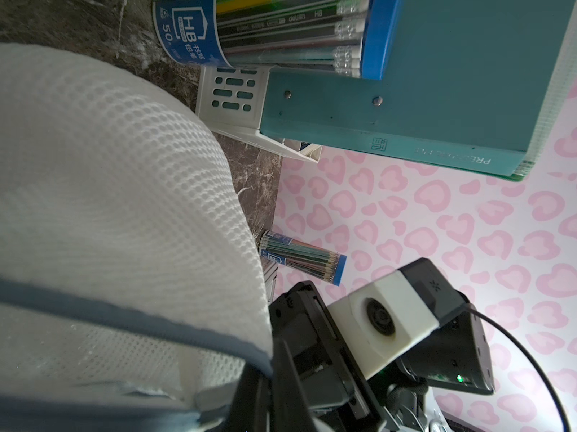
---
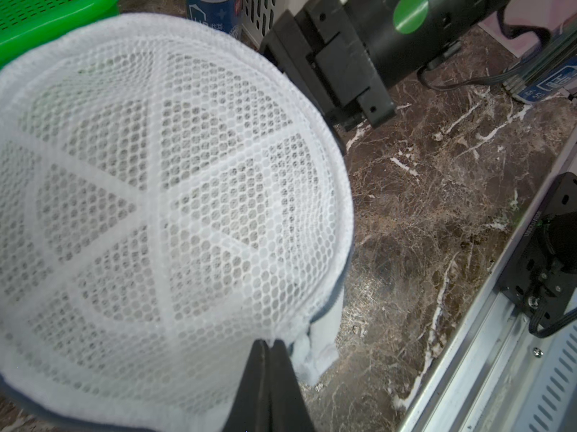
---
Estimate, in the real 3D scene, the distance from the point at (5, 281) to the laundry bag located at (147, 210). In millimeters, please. 59
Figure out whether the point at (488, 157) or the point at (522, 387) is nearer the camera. point at (522, 387)
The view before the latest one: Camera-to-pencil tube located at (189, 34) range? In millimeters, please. 202
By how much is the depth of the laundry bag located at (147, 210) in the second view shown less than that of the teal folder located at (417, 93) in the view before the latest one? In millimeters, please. 118
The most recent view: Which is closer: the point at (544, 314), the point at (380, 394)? point at (380, 394)
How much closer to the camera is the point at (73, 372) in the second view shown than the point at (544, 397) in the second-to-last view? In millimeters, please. 526
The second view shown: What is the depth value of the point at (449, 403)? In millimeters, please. 264
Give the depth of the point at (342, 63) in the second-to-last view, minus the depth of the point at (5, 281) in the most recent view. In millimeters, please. 97
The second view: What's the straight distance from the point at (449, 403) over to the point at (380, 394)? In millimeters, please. 74
